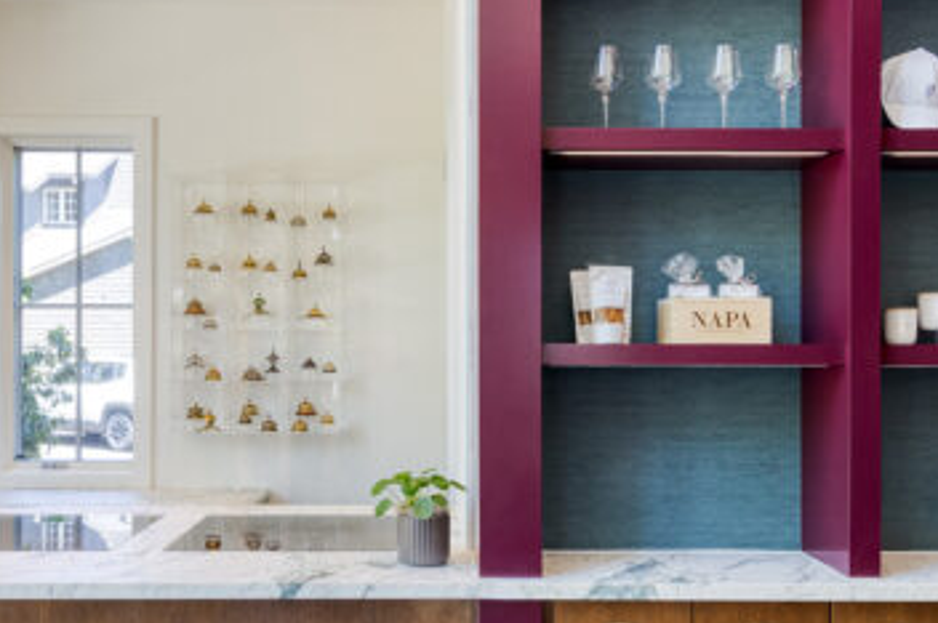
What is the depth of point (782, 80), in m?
2.410
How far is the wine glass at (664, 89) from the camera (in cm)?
240.8
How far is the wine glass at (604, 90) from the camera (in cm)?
240.2
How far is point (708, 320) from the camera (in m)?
2.406
